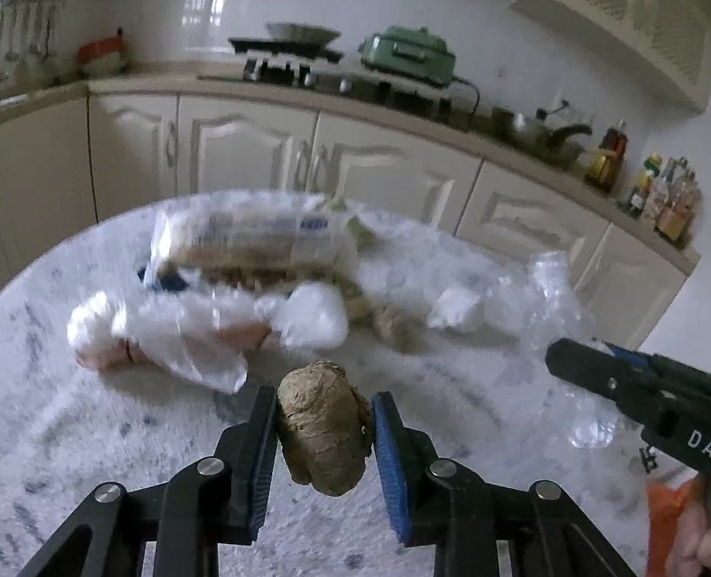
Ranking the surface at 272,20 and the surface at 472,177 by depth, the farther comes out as the surface at 272,20.
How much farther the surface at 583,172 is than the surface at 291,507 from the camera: 92 centimeters.
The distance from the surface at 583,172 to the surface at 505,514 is 139 centimeters.
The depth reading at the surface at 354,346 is 28 centimeters.
